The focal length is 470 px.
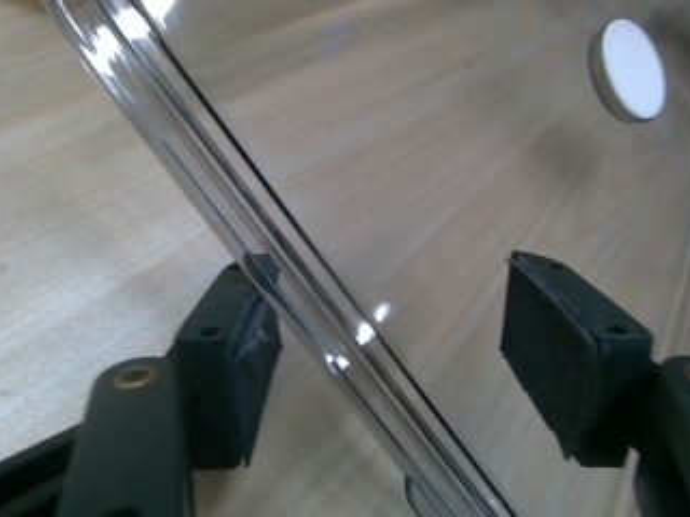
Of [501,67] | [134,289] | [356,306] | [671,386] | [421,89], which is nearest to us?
[671,386]

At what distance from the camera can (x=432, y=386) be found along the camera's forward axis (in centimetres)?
12.3

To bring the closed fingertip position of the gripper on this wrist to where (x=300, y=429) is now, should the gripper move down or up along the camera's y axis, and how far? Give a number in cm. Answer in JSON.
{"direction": "down", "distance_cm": 3.2}

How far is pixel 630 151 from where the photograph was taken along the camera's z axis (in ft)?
0.735

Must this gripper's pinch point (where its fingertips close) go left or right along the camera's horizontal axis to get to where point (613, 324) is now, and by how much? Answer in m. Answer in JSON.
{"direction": "right", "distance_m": 0.031}

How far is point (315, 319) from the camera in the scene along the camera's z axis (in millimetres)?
113

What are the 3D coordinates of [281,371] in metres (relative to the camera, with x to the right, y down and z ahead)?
(-0.015, 0.026, 0.108)

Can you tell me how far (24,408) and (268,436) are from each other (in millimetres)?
46

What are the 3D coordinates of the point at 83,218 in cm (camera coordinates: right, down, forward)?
(-5.8, -0.9, 10.3)

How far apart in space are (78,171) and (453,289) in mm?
104

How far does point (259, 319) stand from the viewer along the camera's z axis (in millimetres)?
82

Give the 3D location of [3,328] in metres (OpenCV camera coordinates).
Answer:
(-0.065, 0.013, 0.088)

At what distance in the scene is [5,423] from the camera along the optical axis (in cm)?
8.3

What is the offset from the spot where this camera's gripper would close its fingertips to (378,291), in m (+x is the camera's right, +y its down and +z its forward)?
(-0.002, 0.003, 0.016)

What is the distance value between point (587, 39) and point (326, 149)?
0.667 feet

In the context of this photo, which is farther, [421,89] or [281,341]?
[421,89]

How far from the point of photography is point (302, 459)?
102 millimetres

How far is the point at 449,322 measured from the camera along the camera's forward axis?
13.4cm

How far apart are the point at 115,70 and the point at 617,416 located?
0.135 m

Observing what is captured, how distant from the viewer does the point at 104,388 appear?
0.061 m

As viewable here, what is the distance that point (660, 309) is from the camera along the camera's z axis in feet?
0.596

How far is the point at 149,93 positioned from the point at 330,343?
0.081m

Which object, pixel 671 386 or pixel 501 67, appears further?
pixel 501 67

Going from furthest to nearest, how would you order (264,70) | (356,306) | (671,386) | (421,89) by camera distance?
(421,89), (264,70), (356,306), (671,386)

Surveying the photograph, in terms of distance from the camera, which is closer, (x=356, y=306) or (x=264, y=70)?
(x=356, y=306)

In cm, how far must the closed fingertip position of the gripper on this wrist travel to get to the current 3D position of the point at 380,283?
1.7

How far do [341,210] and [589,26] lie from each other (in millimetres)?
226
